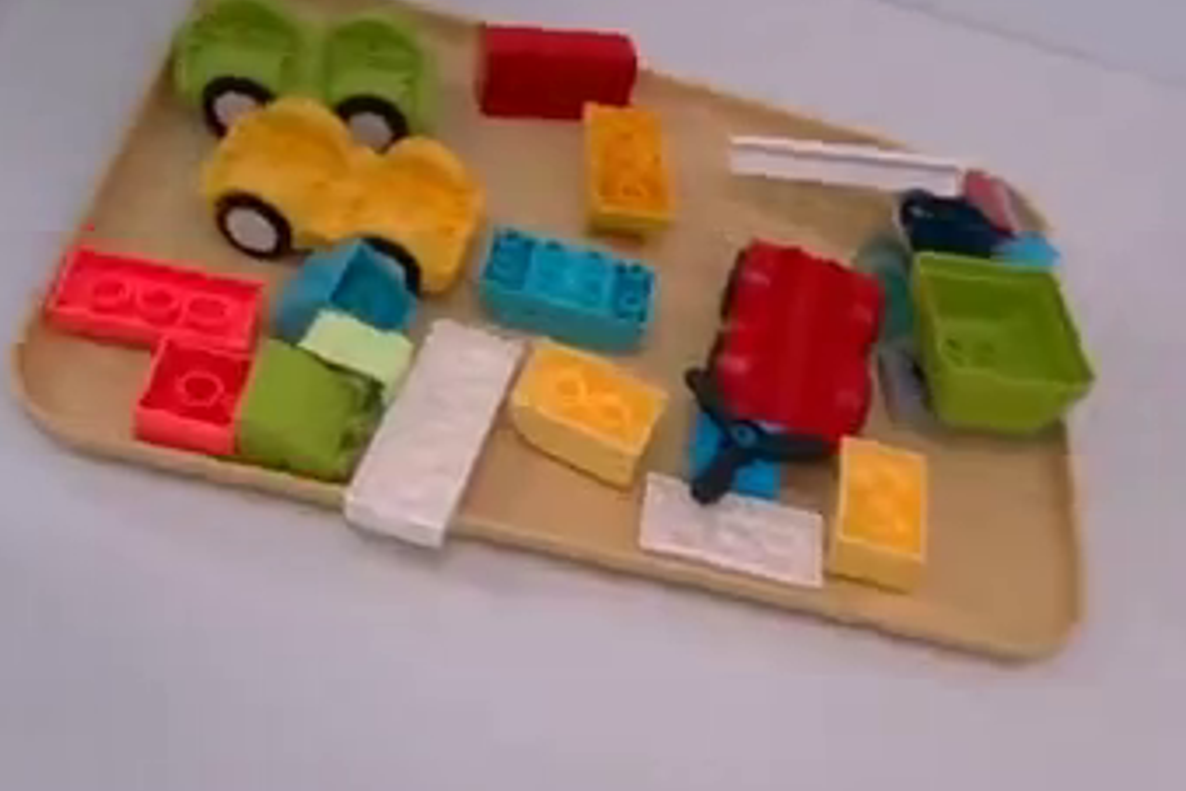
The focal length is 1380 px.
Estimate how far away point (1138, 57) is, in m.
0.753
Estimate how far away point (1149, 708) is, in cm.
50.3
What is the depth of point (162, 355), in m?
0.437
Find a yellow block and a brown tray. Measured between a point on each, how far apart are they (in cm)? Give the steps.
Yellow block: pixel (582, 411), depth ≈ 47.9 cm
Brown tray: pixel (1002, 593), depth ≈ 50.8 cm
Gap across the image ≈ 16.5 cm
Depth gap = 50.8 - 47.9 = 2.9 cm
Total distance = √(gap across the image² + depth gap²) = √(16.5² + 2.9²) = 16.8 cm
